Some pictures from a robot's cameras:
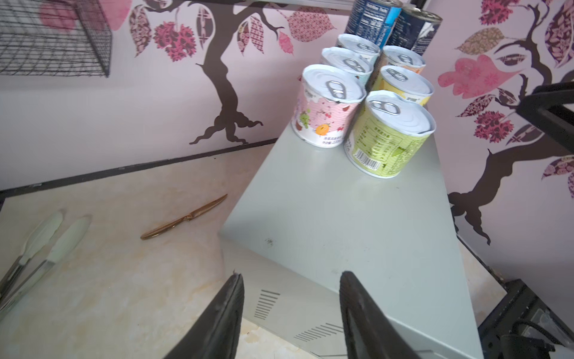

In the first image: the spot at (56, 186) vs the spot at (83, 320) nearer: the spot at (83, 320)
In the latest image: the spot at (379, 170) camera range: 22.7 cm
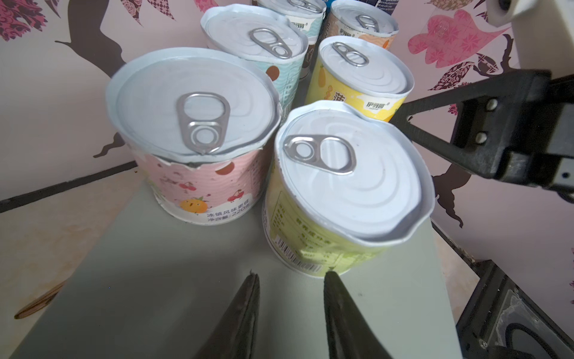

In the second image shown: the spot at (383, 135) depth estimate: 10.9 cm
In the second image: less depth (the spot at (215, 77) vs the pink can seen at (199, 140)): the pink can seen at (199, 140)
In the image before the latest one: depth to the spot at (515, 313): 52.2 cm
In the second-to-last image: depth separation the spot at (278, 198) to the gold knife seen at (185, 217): 32.4 cm
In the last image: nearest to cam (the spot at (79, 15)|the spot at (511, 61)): the spot at (79, 15)
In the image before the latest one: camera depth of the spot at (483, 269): 59.1 cm
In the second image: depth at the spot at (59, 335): 8.5 cm
